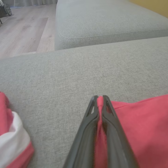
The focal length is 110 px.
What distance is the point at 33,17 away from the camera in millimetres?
2105

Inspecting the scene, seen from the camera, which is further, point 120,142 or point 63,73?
point 63,73

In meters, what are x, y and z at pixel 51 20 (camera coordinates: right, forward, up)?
(-0.483, 1.838, 0.967)

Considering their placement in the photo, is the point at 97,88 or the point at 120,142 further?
the point at 97,88

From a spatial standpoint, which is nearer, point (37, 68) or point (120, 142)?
point (120, 142)

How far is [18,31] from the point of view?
160.4 cm

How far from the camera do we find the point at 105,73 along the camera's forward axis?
177 millimetres

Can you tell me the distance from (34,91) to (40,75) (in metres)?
0.04

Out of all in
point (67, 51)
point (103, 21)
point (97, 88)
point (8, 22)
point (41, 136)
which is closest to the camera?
point (41, 136)

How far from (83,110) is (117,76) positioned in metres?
0.08

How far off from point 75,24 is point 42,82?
0.37m

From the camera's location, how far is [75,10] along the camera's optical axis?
24.37 inches

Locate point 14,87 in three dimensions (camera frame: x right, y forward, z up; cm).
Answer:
(-10.4, 18.6, -0.5)

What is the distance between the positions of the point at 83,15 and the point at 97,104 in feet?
1.76

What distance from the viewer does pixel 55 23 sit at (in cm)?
62.9

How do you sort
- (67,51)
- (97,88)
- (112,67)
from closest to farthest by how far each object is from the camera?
(97,88), (112,67), (67,51)

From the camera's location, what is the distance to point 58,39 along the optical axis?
469 mm

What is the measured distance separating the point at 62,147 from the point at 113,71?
0.13 metres

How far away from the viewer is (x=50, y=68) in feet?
0.70

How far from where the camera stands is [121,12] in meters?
0.51

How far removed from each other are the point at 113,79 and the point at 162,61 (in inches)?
4.00

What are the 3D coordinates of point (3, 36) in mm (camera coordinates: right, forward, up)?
(-965, 1495, 571)

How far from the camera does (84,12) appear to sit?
1.807 ft
